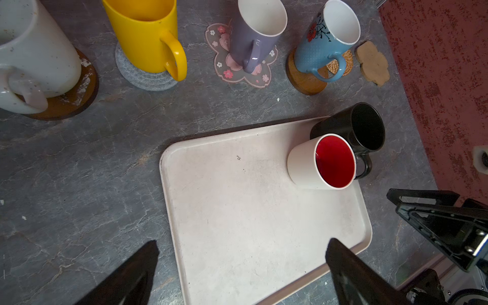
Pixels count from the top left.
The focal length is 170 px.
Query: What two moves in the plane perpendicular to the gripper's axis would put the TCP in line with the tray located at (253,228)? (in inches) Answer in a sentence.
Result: The in-plane displacement from the gripper axis to the tray located at (253,228) amounts to 0.8 inches right and 6.1 inches down.
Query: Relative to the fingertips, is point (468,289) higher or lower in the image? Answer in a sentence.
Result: In the image, point (468,289) appears lower than the fingertips.
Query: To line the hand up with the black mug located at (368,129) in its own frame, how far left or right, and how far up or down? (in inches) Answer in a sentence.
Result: To center the black mug located at (368,129) on the tool axis, the gripper moves 9.4 inches right and 0.9 inches down.
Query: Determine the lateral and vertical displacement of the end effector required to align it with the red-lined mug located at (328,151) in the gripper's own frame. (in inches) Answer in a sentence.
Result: The sideways and vertical offset from the gripper's axis to the red-lined mug located at (328,151) is 6.3 inches right and 2.2 inches down.
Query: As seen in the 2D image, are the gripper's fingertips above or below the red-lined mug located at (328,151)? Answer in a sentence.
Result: The gripper's fingertips appear below the red-lined mug located at (328,151) in the 2D image.
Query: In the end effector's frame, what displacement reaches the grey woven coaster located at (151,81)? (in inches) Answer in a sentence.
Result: In the gripper's own frame, the offset from the fingertips to the grey woven coaster located at (151,81) is 5.8 inches left, 2.2 inches up and 9.3 inches forward.
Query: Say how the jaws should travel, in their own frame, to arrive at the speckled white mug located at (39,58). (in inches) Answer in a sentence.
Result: Using the gripper's own axes, the move from the fingertips to the speckled white mug located at (39,58) is 8.1 inches left, 3.5 inches up and 5.3 inches forward.
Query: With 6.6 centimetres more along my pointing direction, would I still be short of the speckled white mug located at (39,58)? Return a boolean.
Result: True
